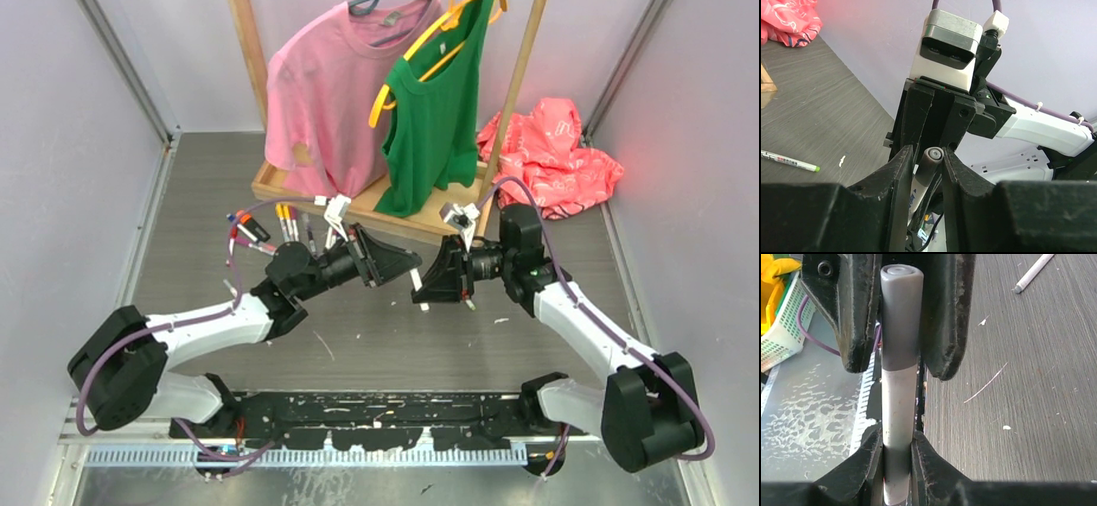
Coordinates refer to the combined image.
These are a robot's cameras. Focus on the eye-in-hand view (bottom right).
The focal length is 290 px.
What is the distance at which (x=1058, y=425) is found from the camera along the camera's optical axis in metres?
0.321

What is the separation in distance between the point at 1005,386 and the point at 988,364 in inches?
1.89

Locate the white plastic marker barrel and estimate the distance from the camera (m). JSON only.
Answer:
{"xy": [898, 402], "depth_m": 0.105}

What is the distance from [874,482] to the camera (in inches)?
3.16

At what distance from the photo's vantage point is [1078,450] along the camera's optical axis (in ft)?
0.977

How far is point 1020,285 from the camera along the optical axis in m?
0.457

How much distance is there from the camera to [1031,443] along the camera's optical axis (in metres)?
0.325

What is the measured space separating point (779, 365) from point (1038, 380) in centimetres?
68.4

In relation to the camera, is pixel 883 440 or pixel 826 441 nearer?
pixel 883 440

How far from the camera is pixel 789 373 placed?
71.4 centimetres

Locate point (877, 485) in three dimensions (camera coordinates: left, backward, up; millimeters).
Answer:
(16, -87, -33)

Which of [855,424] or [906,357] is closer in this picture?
[906,357]

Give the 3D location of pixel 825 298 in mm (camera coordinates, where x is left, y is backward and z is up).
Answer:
(44, -120, 34)

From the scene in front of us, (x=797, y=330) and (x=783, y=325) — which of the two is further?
(x=797, y=330)

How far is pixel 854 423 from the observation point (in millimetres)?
484

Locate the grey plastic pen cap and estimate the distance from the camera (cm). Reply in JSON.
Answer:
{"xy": [902, 304], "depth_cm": 8.4}

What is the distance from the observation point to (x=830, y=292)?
0.406 ft

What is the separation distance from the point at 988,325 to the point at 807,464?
1.273 feet

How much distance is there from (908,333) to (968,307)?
0.76 inches
